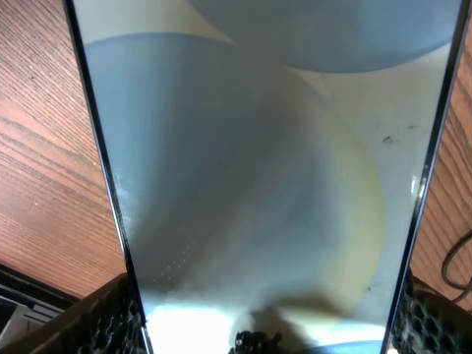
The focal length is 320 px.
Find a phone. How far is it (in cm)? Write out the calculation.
Position in the image: (267, 101)
Edges: (105, 177), (429, 177)
Size in pixels = 429 - 105 = 324 px
Physical size ≈ 7.4 cm
Distance = focal length · physical size / size in pixels = 320 · 7.4 / 324 = 7.3 cm
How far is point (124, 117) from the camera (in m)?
0.068
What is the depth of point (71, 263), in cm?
34.7
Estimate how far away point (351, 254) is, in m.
0.081
